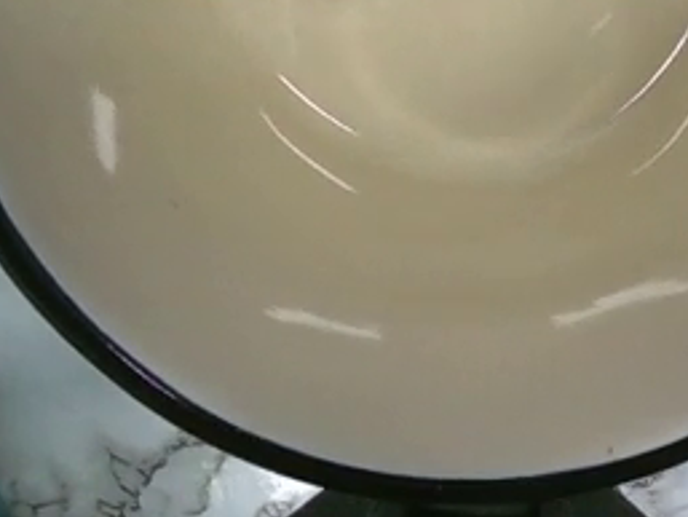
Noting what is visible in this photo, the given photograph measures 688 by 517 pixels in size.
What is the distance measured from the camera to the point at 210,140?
0.396 ft

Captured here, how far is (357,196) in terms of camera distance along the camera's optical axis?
12.7 centimetres

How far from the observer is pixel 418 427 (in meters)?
0.102

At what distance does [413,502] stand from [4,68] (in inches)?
2.13

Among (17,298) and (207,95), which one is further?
(17,298)

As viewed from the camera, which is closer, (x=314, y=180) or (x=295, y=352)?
(x=295, y=352)

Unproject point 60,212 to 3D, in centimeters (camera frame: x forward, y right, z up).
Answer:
(10.0, -2.5, 0.4)

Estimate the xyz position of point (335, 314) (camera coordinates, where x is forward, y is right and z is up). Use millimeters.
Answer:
(112, -1, -6)

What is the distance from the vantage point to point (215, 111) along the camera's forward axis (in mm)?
124

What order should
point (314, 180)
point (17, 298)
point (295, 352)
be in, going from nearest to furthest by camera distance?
point (295, 352)
point (314, 180)
point (17, 298)

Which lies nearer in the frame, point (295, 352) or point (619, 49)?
point (295, 352)

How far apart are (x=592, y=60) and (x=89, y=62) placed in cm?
6.4

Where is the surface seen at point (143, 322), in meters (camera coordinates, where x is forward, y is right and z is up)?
(0.098, -0.018, -0.006)

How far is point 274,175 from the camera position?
0.123 meters

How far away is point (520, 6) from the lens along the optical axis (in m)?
0.142

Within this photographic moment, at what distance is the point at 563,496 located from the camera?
10.0 centimetres

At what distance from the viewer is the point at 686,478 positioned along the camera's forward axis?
0.764 feet

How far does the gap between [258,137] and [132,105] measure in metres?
0.017

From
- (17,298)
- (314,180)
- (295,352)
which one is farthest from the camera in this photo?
(17,298)

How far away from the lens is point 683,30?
0.130 meters

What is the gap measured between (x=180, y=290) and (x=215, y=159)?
21 millimetres

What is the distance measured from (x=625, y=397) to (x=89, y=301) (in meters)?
0.051
